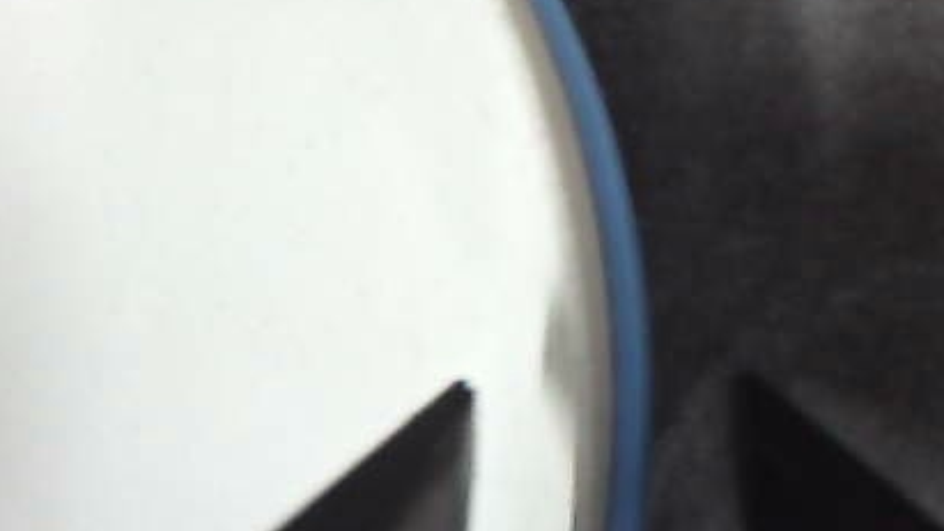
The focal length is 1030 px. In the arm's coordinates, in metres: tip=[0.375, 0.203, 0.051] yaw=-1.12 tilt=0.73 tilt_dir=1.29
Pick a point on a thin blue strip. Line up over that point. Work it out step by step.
Thin blue strip: pixel (593, 122)
Where the gripper would land: (680, 397)
Offset right in the image ≈ 0.002 m
Offset up in the image ≈ 0.034 m
Image right, in the arm's axes = (cos(yaw), sin(yaw)) = (cos(-1.12), sin(-1.12)) = (0.436, -0.900)
Image up, in the arm's axes = (-sin(yaw), cos(yaw)) = (0.900, 0.436)
Move = offset right × image right + offset up × image up = 0.002 × (0.436, -0.900) + 0.034 × (0.900, 0.436) = (0.031, 0.013) m
New position = tip + move = (0.375, 0.203) + (0.031, 0.013) = (0.406, 0.216) m
Length of the move = √(0.031² + 0.013²) = 0.034 m
Lined up before moving (within 0.02 m)? 0.034 ≥ 0.02, so no
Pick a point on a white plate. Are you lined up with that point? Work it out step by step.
White plate: pixel (221, 173)
Where the gripper would land: (680, 397)
Offset right in the image ≈ -0.075 m
Offset up in the image ≈ 0.032 m
Image right, in the arm's axes = (cos(yaw), sin(yaw)) = (cos(-1.12), sin(-1.12)) = (0.436, -0.900)
Image up, in the arm's axes = (-sin(yaw), cos(yaw)) = (0.900, 0.436)
Move = offset right × image right + offset up × image up = -0.075 × (0.436, -0.900) + 0.032 × (0.900, 0.436) = (-0.004, 0.081) m
New position = tip + move = (0.375, 0.203) + (-0.004, 0.081) = (0.371, 0.284) m
Length of the move = √((-0.004)² + 0.081²) = 0.081 m
Lined up (within 0.02 m)? 0.081 ≥ 0.02, so no
